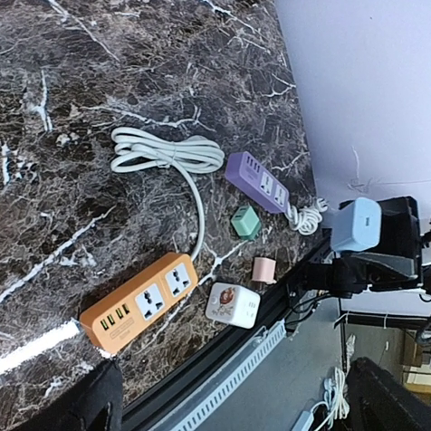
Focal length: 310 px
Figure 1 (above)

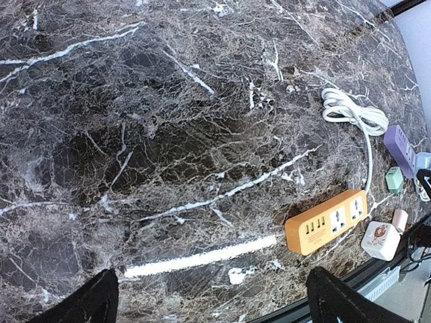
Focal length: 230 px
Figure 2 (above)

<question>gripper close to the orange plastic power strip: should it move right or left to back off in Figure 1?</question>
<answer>Right</answer>
